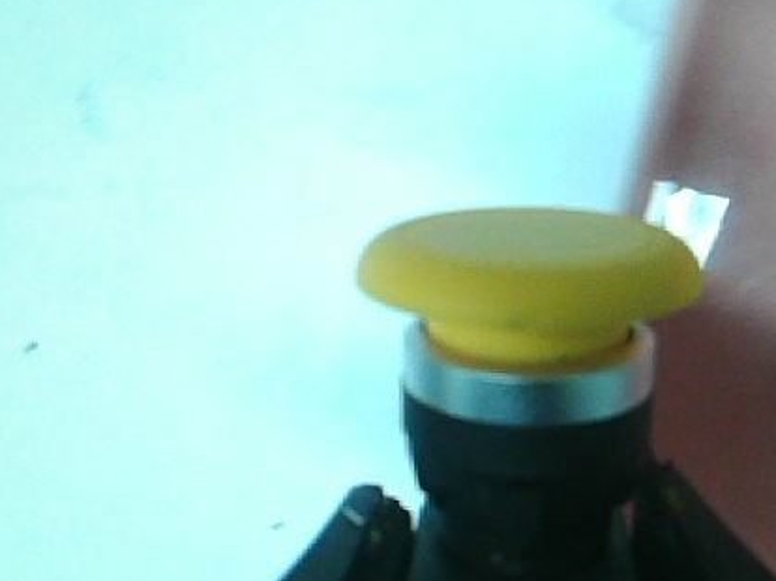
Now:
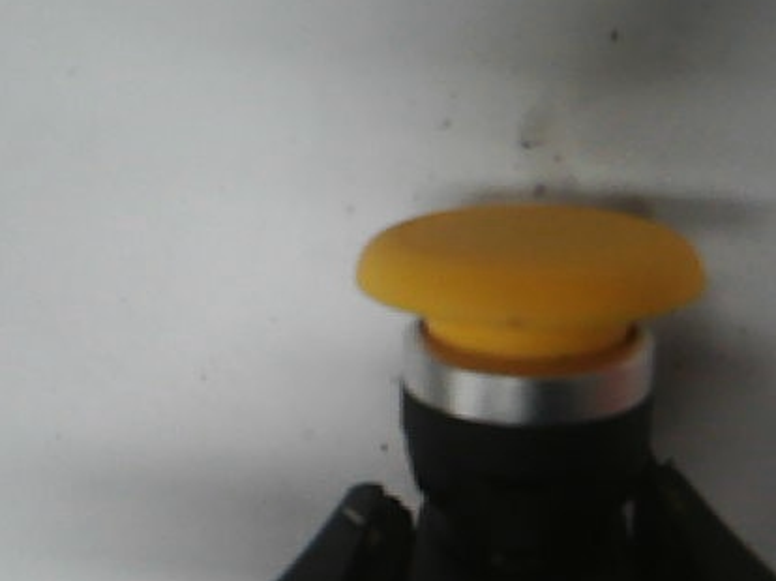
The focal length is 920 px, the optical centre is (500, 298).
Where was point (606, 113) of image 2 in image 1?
[120, 92]
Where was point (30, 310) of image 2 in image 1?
out of view
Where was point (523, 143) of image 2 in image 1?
[80, 98]
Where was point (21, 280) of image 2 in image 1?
out of view
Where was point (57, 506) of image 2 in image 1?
out of view
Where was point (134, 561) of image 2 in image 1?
out of view
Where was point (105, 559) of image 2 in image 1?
out of view
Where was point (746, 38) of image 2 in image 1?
[186, 73]
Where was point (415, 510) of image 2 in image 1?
on the gripper
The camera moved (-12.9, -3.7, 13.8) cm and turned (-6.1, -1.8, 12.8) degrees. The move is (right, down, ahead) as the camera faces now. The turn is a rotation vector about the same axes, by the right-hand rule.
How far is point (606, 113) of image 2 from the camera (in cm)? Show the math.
Same point in image 1: (120, 92)
Lens distortion: small
Corrected for the turn = (120, 92) rotated by (6.1, 1.8, -12.8) degrees = (97, 79)
Parallax in x = 97 − 606 = -509 px
Pixels from centre = 97 − 500 = -403 px
Depth = (focal length × move right − pixels from centre × move ahead) ÷ parallax = (920 × (-12.9) − (-403) × 13.8) ÷ (-509) = (-11868 − (-5561.4)) ÷ (-509) = -6306.6 ÷ (-509) = 12.4 cm
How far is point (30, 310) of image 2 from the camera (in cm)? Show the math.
Same point in image 1: out of view, so can't triangulate
Depth ≈ 13.8 cm
